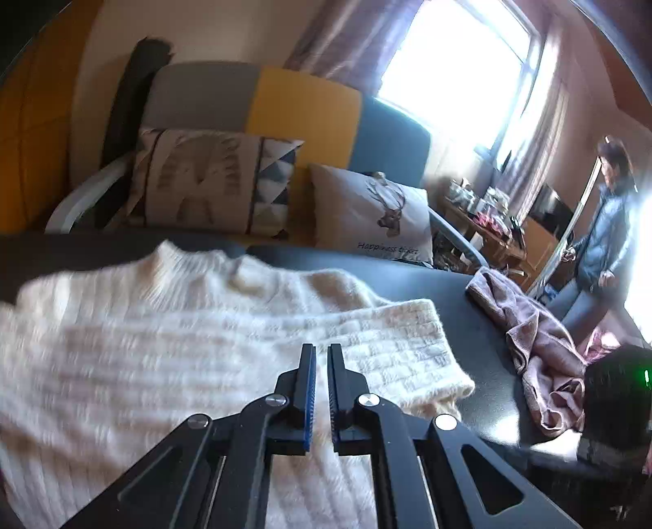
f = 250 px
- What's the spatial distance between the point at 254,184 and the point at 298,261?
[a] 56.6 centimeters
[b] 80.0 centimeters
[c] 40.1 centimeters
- [c] 40.1 centimeters
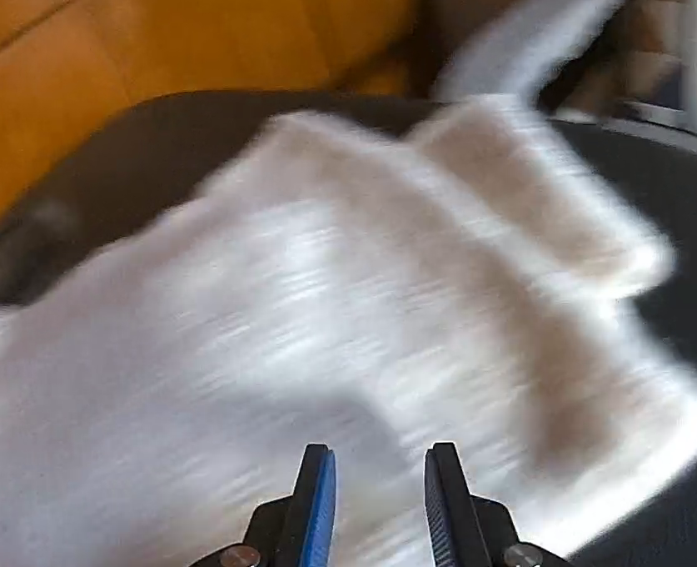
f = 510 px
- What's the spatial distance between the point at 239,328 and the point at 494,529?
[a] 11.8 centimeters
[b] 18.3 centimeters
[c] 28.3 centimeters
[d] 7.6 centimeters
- [a] 11.8 centimeters
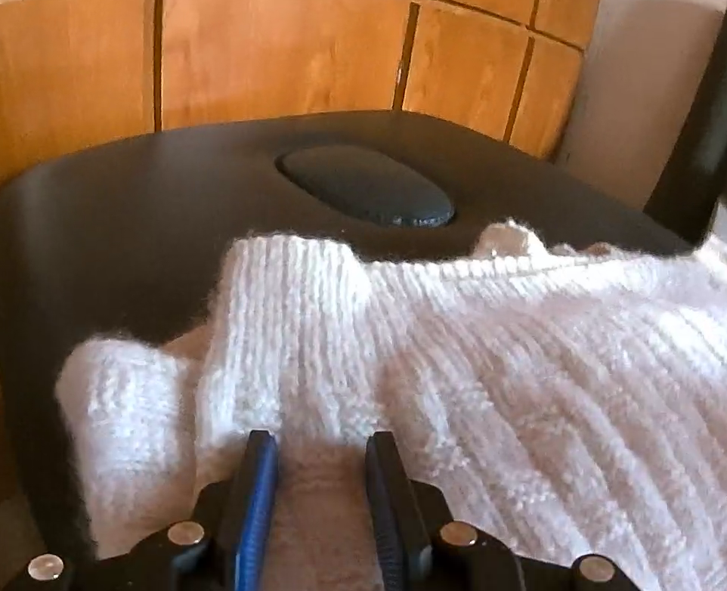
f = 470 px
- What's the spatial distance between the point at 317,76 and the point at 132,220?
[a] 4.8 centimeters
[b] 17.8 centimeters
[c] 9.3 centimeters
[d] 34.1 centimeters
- [d] 34.1 centimeters
